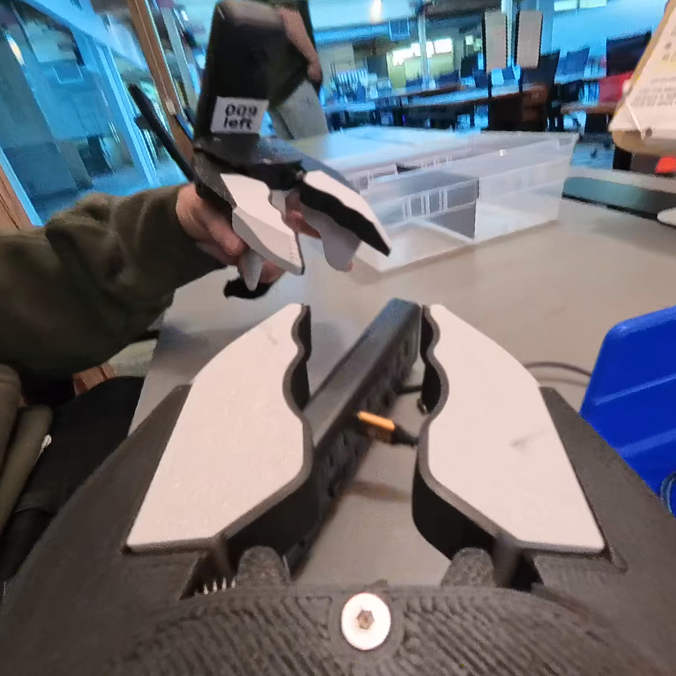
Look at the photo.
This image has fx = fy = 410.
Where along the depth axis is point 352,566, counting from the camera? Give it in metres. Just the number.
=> 0.181
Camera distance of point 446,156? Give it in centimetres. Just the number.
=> 64.1
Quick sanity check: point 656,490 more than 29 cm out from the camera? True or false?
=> false
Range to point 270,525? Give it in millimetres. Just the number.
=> 70
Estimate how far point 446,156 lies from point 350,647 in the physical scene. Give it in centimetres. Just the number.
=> 69.8
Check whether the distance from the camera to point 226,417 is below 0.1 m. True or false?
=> true
